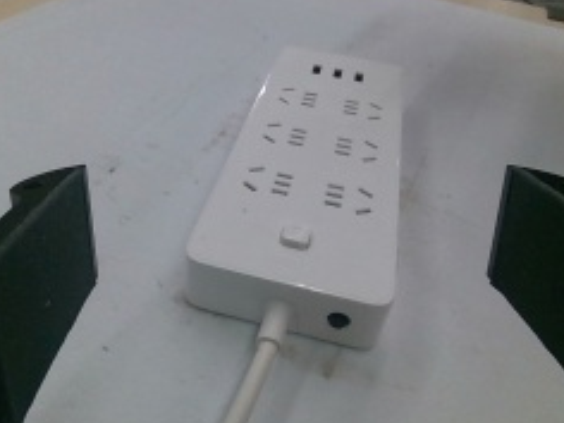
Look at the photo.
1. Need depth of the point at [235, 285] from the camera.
21.2 centimeters
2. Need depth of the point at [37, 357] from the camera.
7.8 centimeters
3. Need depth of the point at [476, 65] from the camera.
45.0 centimeters
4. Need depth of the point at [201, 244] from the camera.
21.5 centimeters
